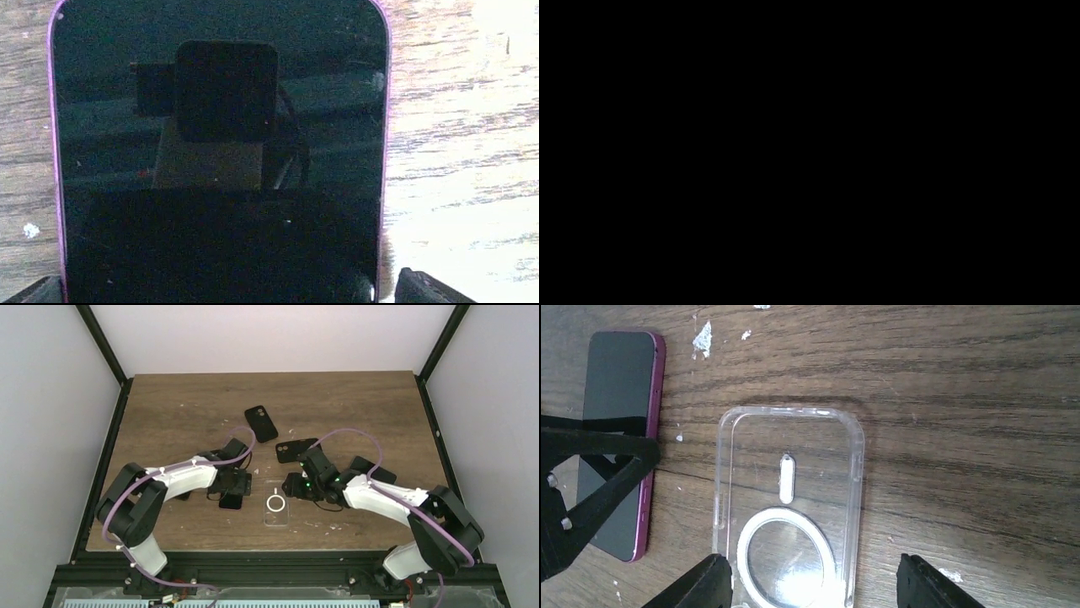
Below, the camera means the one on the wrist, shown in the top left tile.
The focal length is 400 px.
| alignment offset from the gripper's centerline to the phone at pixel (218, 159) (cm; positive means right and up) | [0, 3] |
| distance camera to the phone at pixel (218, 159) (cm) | 9 |
